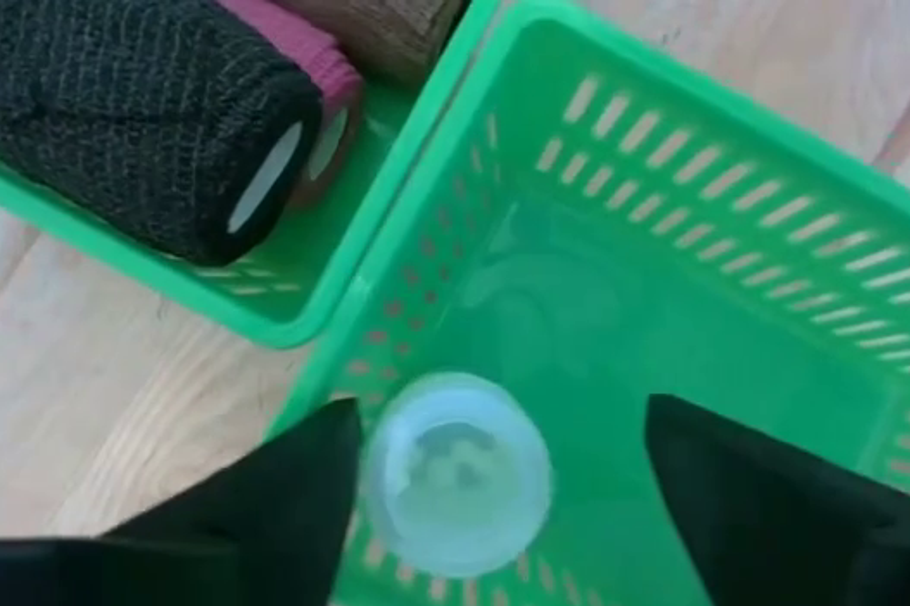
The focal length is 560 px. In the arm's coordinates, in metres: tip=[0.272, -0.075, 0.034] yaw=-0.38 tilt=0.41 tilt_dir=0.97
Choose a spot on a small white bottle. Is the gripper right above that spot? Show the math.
Small white bottle: at (456, 475)
Going straight down, the gripper lands at: (505, 413)
Offset right in the image ≈ -0.010 m
Offset up in the image ≈ -0.009 m
Image right, in the arm's axes = (cos(yaw), sin(yaw)) = (cos(-0.38), sin(-0.38)) = (0.929, -0.371)
Image up, in the arm's axes = (-sin(yaw), cos(yaw)) = (0.371, 0.929)
Move = offset right × image right + offset up × image up = -0.010 × (0.929, -0.371) + (-0.009) × (0.371, 0.929) = (-0.013, -0.005) m
Goal = tip + move = (0.272, -0.075) + (-0.013, -0.005) = (0.259, -0.080) m
Distance to move = √((-0.013)² + (-0.005)²) = 0.014 m
Lined up (within 0.02 m)? 0.014 < 0.02, so yes
